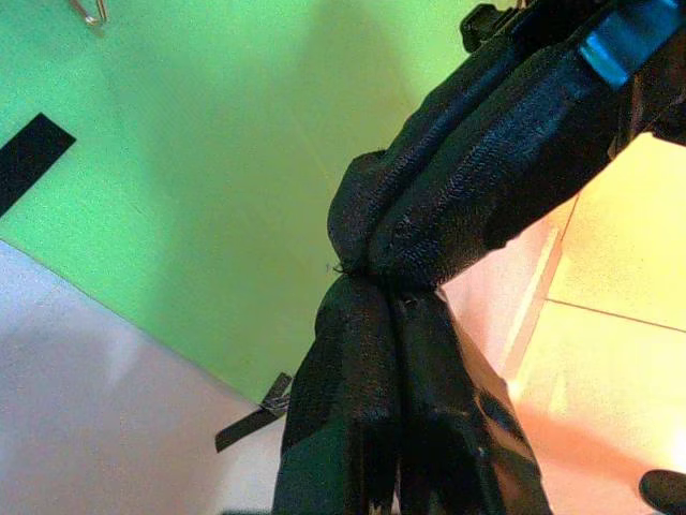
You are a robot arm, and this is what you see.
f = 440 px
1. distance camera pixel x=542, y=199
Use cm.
It's about 8.2 cm away.
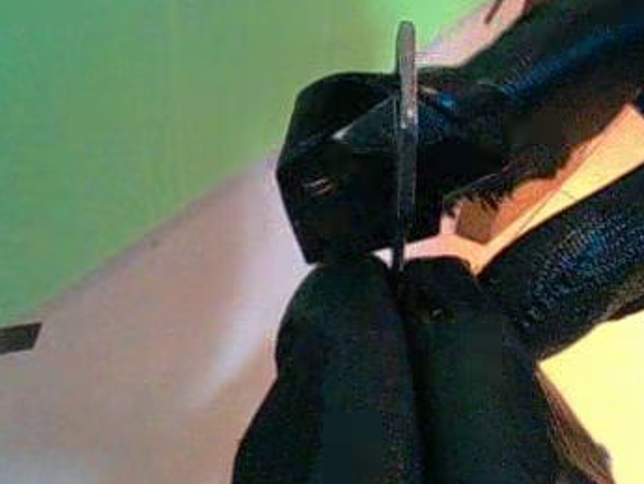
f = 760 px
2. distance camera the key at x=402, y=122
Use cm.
It's about 9.4 cm away.
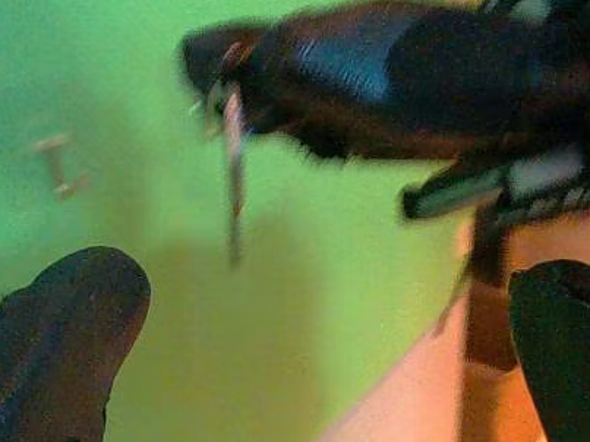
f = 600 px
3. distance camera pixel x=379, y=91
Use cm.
It's about 10.6 cm away.
